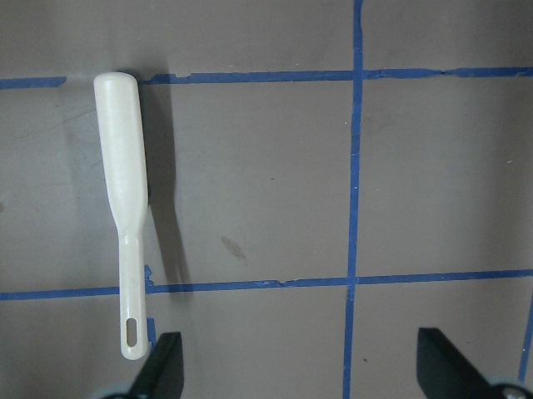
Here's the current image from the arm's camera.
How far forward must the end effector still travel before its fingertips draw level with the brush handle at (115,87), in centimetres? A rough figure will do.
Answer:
21 cm.
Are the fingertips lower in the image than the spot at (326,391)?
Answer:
No.
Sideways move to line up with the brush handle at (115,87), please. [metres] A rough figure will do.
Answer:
0.15 m left.
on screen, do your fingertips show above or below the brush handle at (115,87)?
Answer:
Below.
